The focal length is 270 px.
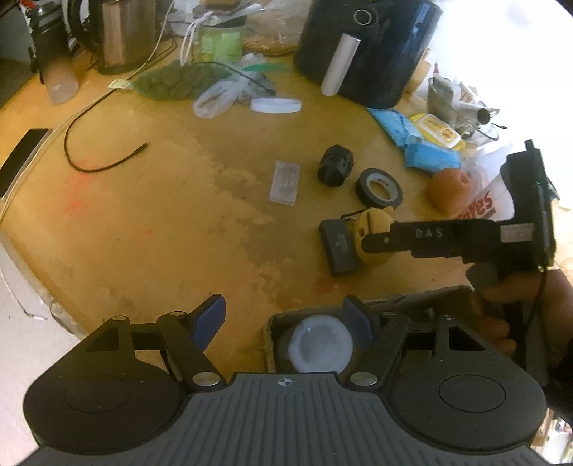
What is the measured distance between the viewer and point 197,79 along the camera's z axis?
381 mm

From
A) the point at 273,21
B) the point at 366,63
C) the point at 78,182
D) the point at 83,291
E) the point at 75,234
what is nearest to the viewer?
the point at 83,291

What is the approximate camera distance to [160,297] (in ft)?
0.821

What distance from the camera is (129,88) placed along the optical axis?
15.44 inches

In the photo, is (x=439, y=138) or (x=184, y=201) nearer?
(x=184, y=201)

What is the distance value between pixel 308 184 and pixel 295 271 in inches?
5.07

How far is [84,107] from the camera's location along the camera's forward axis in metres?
0.353

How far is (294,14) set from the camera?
0.499 metres

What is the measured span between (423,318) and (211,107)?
0.436 metres

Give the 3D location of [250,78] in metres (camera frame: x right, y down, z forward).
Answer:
(-0.060, -0.287, 0.410)

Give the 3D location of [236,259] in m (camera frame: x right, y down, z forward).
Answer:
(-0.052, 0.022, 0.288)

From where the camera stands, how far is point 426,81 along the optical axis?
57.2 centimetres

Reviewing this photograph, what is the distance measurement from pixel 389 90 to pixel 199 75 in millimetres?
373

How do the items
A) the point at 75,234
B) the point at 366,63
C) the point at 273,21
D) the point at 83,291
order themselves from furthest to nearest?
the point at 273,21
the point at 366,63
the point at 75,234
the point at 83,291

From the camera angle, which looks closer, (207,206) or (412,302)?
(412,302)

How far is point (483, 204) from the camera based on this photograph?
0.924 feet

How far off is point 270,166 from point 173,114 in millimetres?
193

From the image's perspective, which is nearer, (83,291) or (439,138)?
(83,291)

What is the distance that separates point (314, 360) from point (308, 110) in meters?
0.416

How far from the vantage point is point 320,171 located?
1.140ft

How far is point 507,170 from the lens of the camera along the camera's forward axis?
0.769 ft

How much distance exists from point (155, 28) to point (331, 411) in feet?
2.330

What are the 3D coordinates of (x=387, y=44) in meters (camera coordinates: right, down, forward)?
(0.190, -0.359, 0.367)
